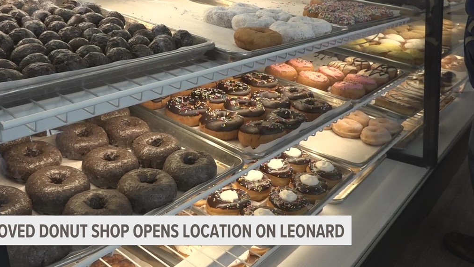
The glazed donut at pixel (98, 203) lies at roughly 4 ft from the camera.
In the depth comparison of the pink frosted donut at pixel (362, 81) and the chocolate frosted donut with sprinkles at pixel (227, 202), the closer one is the chocolate frosted donut with sprinkles.
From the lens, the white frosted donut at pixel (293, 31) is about 5 ft away.
